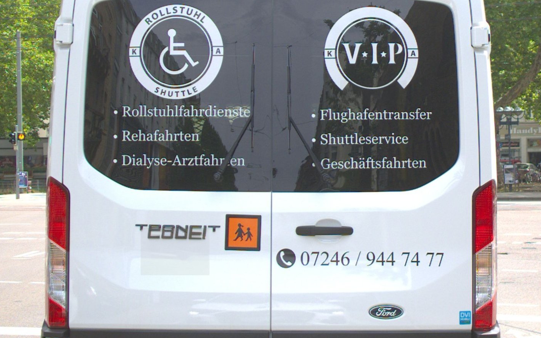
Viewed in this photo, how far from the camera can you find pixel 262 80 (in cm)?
527

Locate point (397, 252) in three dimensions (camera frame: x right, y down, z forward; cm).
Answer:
(51, 33, 527)

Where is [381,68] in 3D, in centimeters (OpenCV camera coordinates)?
(46, -42, 545)

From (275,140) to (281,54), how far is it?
35cm

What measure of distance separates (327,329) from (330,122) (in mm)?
829

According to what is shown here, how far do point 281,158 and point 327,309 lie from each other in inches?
24.8

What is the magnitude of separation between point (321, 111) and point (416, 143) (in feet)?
1.89

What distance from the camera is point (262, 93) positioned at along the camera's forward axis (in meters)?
5.33

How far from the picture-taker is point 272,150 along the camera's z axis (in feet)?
17.4

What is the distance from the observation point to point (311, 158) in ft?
17.4

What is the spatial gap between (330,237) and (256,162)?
447 millimetres

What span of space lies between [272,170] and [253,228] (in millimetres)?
246

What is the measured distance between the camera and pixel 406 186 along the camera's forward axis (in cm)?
542

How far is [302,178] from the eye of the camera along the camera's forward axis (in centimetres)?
536

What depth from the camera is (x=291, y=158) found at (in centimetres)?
528

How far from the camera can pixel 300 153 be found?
17.4 feet

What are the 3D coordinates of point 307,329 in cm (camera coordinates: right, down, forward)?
(15, 63, 523)

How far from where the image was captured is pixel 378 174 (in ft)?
17.4
